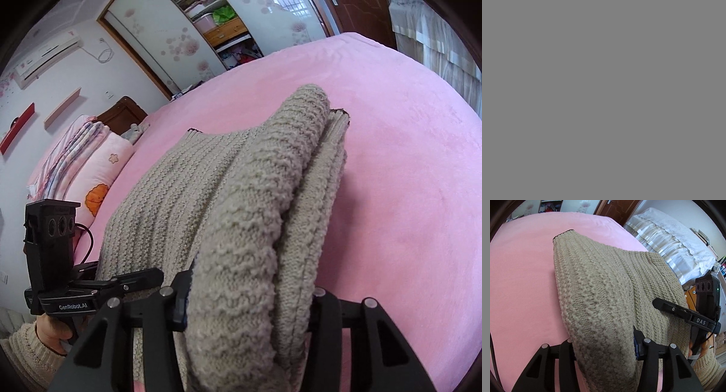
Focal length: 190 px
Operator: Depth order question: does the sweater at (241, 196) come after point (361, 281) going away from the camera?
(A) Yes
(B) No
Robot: B
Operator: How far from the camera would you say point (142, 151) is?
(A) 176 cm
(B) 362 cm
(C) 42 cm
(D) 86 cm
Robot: D
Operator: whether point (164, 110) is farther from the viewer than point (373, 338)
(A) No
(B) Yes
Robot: B
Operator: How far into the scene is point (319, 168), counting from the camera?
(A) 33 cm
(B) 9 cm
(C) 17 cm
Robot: B
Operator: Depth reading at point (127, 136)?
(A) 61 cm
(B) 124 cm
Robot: B
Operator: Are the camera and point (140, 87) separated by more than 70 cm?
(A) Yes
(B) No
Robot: A
